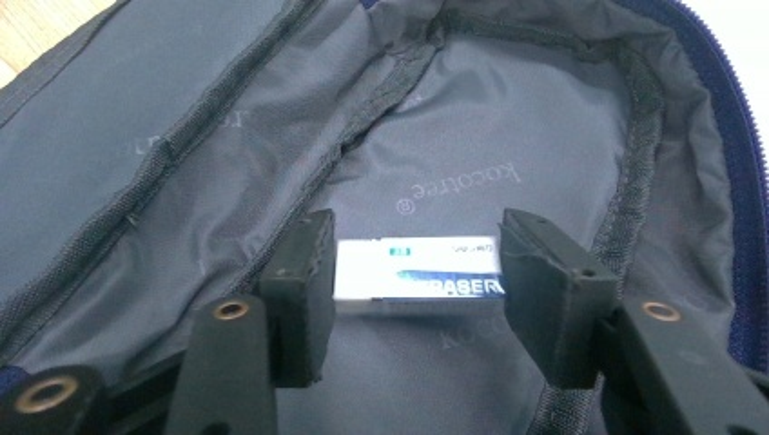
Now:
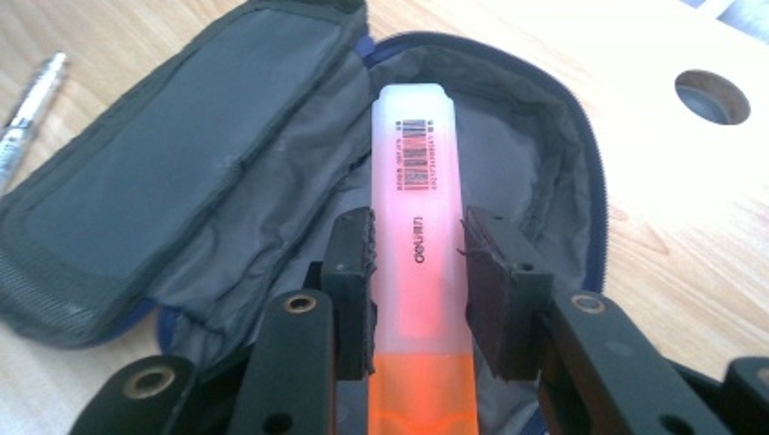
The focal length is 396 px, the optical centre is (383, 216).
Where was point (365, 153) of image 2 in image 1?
[364, 128]
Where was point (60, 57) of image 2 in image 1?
out of view
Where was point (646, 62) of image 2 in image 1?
out of view
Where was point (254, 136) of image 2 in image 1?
[192, 105]
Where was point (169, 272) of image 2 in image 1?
[50, 322]
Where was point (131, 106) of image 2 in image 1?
[40, 76]
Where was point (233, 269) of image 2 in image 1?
[163, 307]
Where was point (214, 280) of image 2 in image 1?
[132, 327]
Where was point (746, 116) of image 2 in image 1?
out of view
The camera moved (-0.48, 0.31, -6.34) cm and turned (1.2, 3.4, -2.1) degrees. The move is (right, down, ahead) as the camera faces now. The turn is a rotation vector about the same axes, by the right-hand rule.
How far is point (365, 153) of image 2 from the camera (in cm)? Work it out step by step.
Match in image 1: (364, 128)
Lens distortion: small
Corrected for the turn = (364, 128) rotated by (-1.2, -3.4, 2.1) degrees = (344, 135)
Parallax in x = 344 - 365 = -21 px
Pixels from centre = 344 - 383 = -39 px
Depth = (focal length · move right - pixels from centre · move ahead) / parallax = (396 · (-0.48) - (-39) · (-6.34)) / (-21) = (-190.08 - 247.26) / (-21) = -437.34 / (-21) = 20.8 cm
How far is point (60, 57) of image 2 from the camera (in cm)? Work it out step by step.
Match in image 1: out of view, so can't triangulate
Depth by eye ≈ 23.0 cm
